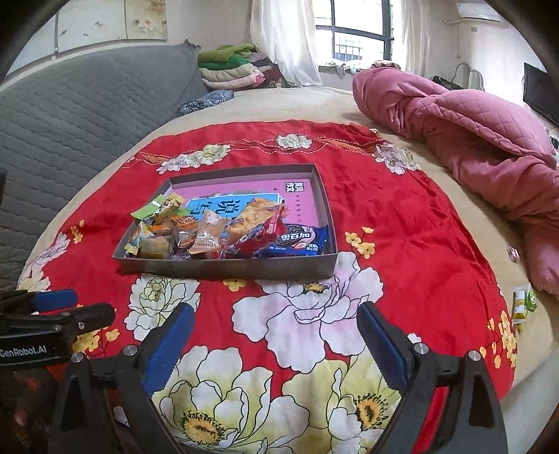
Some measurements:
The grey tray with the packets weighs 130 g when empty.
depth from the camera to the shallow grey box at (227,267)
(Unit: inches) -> 9.1 inches from the camera.
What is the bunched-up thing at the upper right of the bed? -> A pink quilt
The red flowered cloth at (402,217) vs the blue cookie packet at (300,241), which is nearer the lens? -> The closer one is the blue cookie packet.
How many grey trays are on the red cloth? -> One
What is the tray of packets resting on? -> A red flowered cloth
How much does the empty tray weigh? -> The empty tray weighs 130 g.
